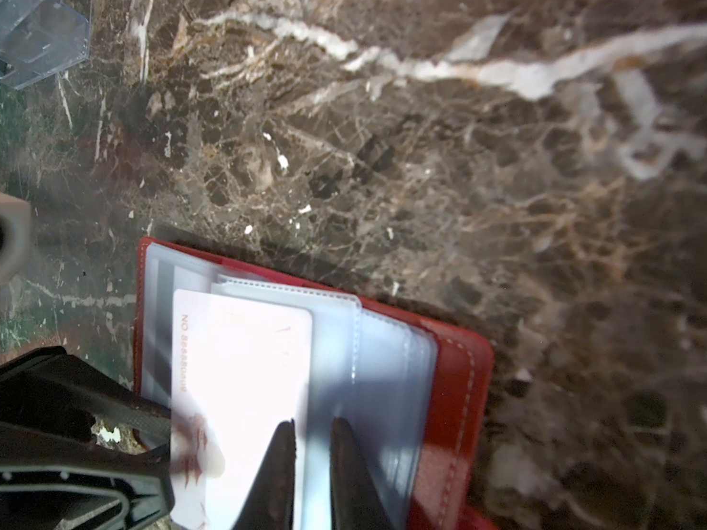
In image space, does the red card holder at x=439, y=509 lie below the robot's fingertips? Yes.
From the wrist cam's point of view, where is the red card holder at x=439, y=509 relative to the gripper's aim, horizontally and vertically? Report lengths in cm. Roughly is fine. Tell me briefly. It needs 3 centimetres right and 0 centimetres down.
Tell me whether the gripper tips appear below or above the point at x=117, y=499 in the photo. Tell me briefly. The gripper tips appear above the point at x=117, y=499 in the photo.
